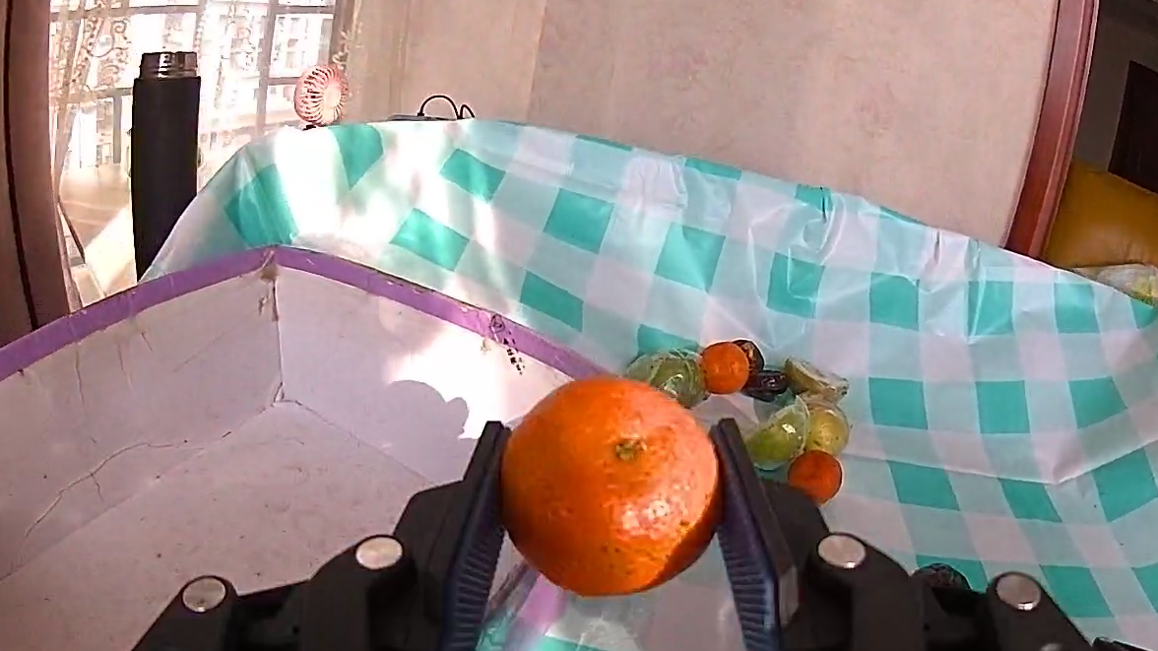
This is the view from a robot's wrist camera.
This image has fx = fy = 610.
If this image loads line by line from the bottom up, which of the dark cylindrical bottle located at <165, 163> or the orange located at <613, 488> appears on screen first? the orange
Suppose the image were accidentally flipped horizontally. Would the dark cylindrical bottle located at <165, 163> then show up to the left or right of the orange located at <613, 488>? right
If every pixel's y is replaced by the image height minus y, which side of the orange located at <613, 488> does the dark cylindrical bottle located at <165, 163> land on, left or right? left
